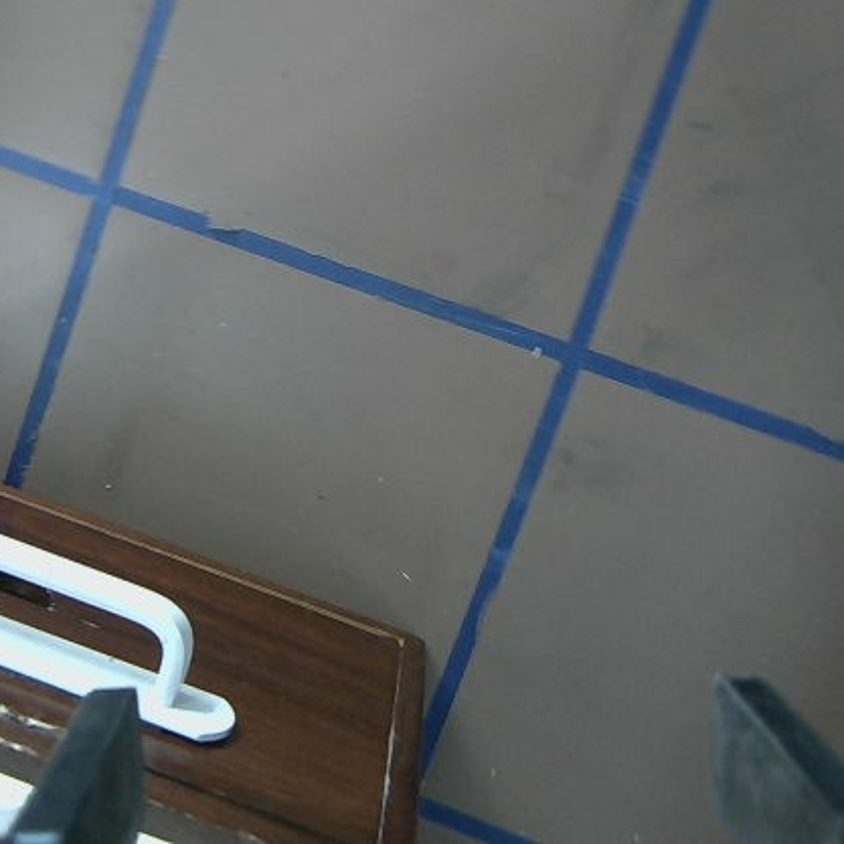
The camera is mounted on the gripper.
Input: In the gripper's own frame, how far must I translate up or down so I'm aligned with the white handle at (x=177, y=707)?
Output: Down 72 mm.
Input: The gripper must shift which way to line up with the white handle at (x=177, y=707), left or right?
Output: left
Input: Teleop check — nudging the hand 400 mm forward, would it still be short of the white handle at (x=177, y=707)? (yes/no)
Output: No.
